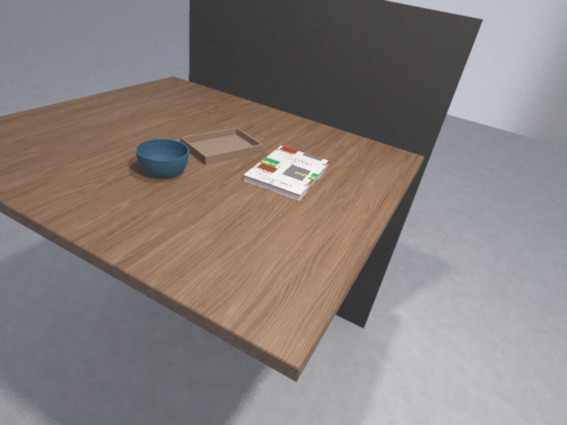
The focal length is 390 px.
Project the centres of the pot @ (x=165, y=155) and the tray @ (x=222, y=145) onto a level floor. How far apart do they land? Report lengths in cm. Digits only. 19.6
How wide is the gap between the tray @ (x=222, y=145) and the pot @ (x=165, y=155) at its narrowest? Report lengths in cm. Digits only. 4.5
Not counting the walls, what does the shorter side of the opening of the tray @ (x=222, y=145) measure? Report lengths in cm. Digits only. 11.7
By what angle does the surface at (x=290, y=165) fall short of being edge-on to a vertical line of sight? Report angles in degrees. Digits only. 90
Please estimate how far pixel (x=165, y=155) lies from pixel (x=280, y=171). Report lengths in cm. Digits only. 28.1
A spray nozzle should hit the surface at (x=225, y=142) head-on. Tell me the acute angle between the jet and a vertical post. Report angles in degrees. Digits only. 0
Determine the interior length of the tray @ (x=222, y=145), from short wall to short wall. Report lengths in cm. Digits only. 17.2
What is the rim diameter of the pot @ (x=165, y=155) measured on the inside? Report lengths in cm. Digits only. 11.0
